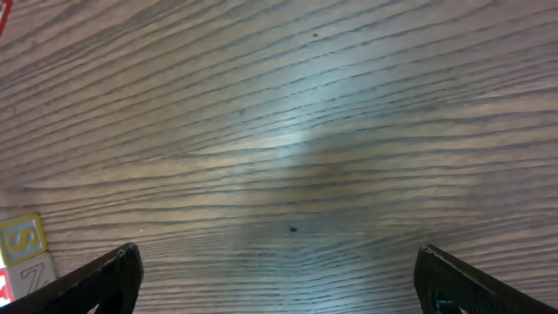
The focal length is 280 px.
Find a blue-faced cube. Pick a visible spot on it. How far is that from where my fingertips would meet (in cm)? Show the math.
Where the fingertips would meet: at (275, 259), depth ≈ 9.5 cm
Blue-faced cube: at (22, 235), depth ≈ 19.8 cm
Ahead = object depth - fingertip depth = 19.8 - 9.5 = 10.3 cm
Right of the fingertips ≈ -18.0 cm
Down from the fingertips ≈ 2.1 cm
Distance = sqrt(ahead^2 + right^2 + down^2) = sqrt(10.3^2 + (-18.0)^2 + 2.1^2) = 20.8 cm
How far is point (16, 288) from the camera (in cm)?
18.7
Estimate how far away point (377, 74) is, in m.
0.168
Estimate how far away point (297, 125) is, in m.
0.177
